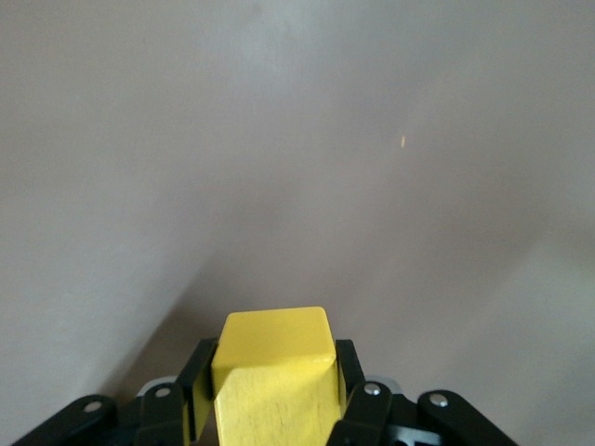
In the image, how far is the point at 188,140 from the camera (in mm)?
358

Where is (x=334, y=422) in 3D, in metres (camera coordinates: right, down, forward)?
(0.013, 0.074, 0.133)

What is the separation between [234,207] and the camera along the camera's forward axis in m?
0.383

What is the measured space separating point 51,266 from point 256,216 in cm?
21.9

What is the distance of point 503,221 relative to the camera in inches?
17.12

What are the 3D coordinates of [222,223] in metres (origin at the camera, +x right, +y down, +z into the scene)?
(-0.083, -0.001, 0.386)

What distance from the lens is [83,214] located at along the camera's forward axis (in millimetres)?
362

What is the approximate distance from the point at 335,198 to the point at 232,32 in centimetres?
19.3

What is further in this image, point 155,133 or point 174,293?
point 174,293

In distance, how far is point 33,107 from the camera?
1.083 feet

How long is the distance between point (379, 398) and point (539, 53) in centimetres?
43.3

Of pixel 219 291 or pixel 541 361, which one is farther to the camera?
pixel 541 361

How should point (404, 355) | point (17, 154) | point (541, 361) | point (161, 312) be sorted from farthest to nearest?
point (541, 361) > point (404, 355) > point (161, 312) > point (17, 154)

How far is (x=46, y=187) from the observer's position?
350 millimetres

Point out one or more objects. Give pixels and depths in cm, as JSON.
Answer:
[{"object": "block", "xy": [274, 367], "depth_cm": 12.8}]

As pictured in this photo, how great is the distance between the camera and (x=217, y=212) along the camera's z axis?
0.382 m

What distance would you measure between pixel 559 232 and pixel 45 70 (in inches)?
23.36

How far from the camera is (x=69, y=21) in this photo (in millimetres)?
316
